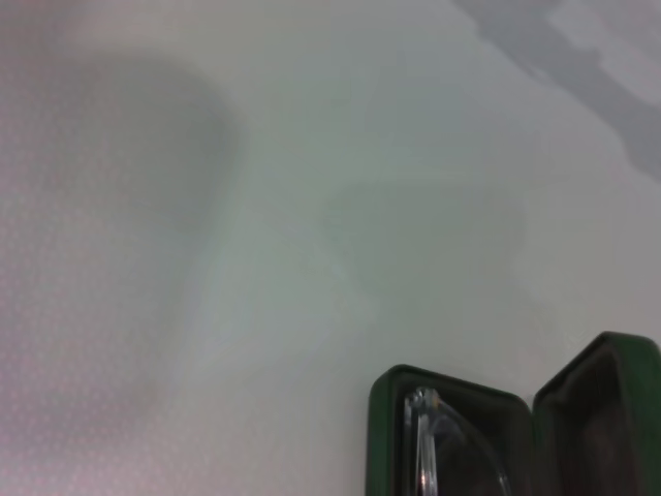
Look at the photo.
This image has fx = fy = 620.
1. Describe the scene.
A dark green case with a black interior lies open at the bottom right, with something clear and shiny inside. The rest of the view is a pale, mostly empty surface with soft shadows and a faint speckled pattern on the left.
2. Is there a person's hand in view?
No, none is visible.
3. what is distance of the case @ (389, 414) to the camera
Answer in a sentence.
The scene depth at the case @ (389, 414) is 8.7 in.
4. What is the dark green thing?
An open case
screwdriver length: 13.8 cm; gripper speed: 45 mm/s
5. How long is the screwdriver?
13.8 cm
